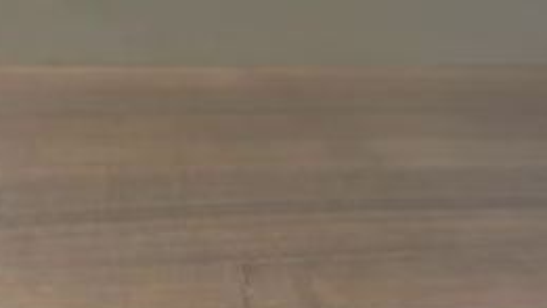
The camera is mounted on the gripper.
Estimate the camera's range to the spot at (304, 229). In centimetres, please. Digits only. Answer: 42.7
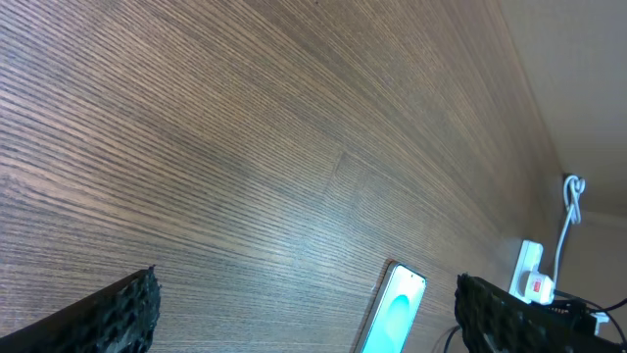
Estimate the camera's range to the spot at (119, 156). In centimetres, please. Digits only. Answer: 14.9
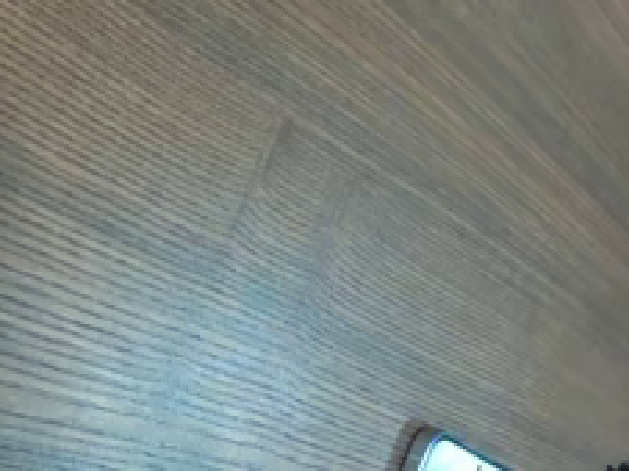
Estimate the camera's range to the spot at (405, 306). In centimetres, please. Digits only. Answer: 30.2
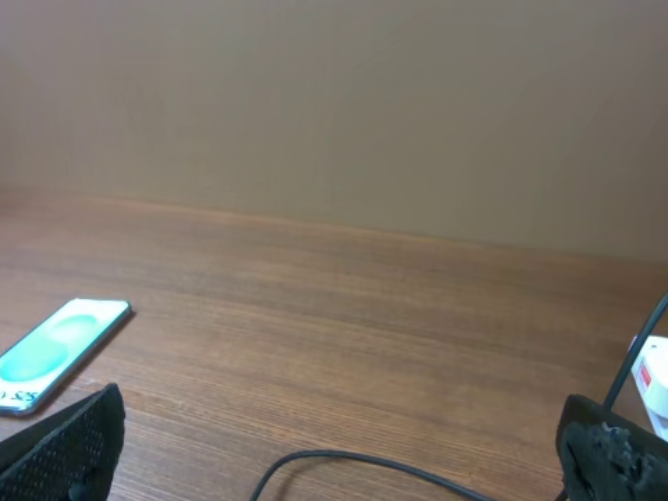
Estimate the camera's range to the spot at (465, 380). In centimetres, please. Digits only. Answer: 36.5
